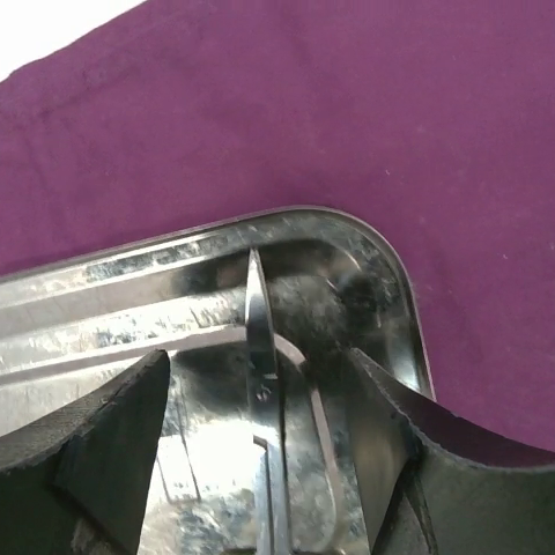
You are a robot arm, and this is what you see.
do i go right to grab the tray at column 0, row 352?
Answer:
No.
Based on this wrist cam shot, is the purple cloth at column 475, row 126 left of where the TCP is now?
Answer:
No.
